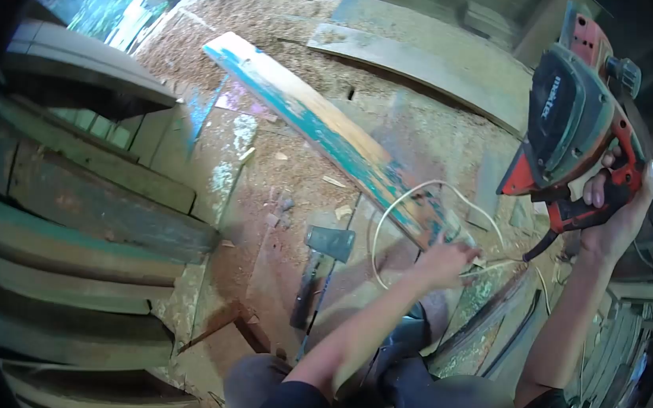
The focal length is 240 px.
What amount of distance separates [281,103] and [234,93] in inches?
7.90

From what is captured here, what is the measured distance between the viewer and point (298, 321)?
0.554 meters

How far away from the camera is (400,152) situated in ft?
1.951

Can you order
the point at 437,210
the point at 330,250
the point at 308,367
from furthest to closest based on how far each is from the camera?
1. the point at 330,250
2. the point at 437,210
3. the point at 308,367

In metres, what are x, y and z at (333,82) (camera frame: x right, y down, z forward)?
(0.015, -0.343, 0.631)

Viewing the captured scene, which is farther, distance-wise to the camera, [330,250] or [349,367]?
[330,250]

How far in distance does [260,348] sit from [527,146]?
702mm

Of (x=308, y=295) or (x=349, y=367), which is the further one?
(x=308, y=295)

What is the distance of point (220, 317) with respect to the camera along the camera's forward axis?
0.578 metres

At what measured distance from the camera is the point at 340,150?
0.538 meters

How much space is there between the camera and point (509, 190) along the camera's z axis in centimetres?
24.6

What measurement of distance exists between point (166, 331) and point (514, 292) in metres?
1.025

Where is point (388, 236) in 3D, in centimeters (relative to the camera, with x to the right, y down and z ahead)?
(14.9, 7.9, 57.4)

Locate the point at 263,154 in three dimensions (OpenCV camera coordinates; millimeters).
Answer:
(-165, -129, 615)

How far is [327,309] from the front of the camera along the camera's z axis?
55.9 cm

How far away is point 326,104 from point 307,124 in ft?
0.214

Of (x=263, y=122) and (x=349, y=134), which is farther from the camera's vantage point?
(x=263, y=122)

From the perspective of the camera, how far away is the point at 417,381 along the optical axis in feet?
0.907

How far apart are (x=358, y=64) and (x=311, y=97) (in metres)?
0.193

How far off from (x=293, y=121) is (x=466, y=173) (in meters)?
0.464

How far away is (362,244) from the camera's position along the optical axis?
0.577 metres

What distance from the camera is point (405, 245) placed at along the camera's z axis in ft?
1.846

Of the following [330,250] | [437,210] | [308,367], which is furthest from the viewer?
[330,250]
